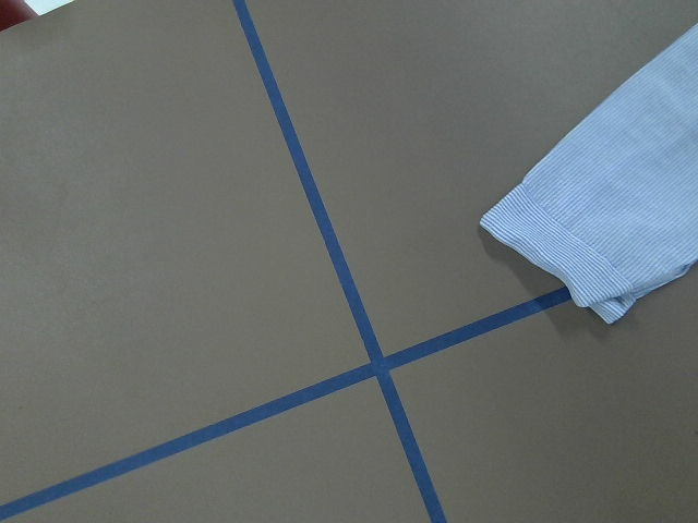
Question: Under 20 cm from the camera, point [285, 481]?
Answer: no

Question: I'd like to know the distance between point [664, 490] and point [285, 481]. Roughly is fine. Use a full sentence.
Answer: Point [664, 490] and point [285, 481] sit about 25 cm from each other.

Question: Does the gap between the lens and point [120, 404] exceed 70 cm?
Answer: no

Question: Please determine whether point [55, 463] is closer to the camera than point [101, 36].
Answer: yes

